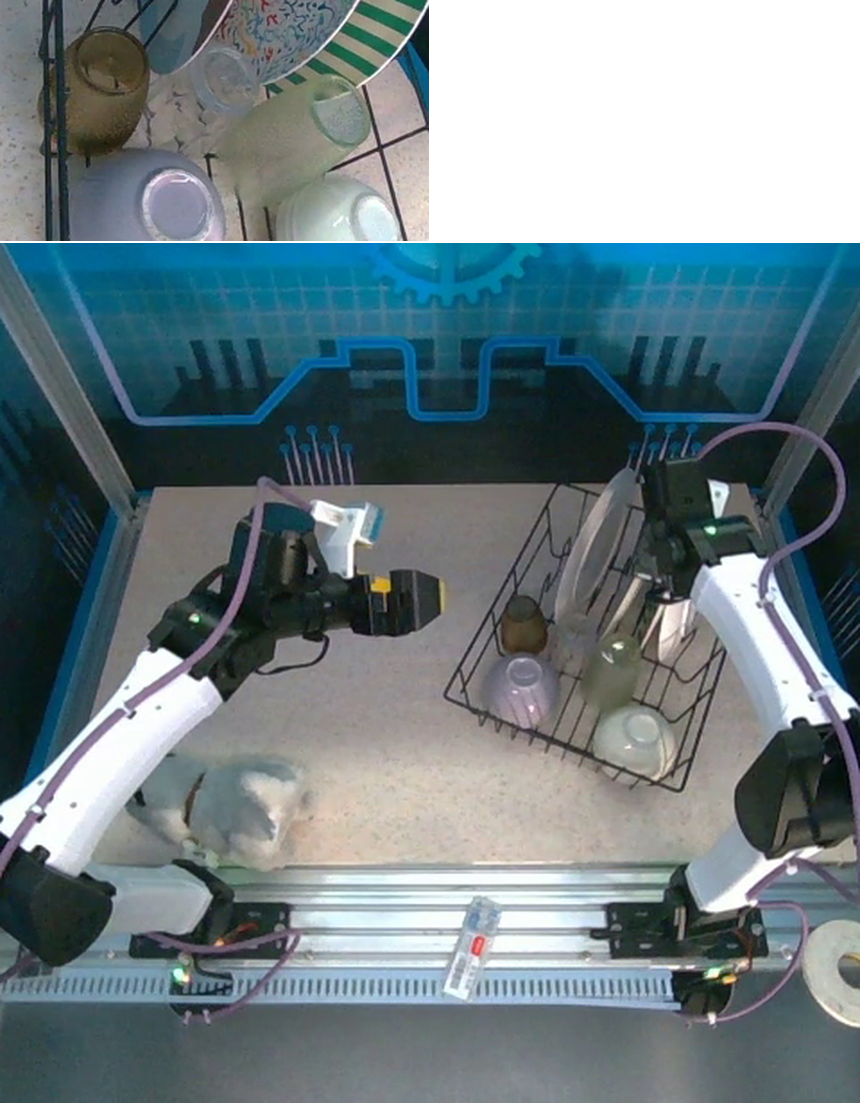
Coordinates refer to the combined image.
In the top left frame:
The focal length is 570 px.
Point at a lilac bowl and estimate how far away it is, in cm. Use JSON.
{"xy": [146, 227], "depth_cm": 34.2}
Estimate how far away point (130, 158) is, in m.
0.38
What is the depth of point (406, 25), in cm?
42.6
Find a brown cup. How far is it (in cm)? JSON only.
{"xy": [107, 82], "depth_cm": 35.4}
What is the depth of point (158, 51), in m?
0.45
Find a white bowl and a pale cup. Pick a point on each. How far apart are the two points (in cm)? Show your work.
White bowl: at (342, 240), depth ≈ 44.0 cm
Pale cup: at (292, 139), depth ≈ 42.0 cm
Difference across the image ≈ 8.9 cm
Depth difference = 44.0 - 42.0 = 2.0 cm
Straight-line distance = √(difference across the image² + depth difference²) = √(8.9² + 2.0²) = 9.1 cm
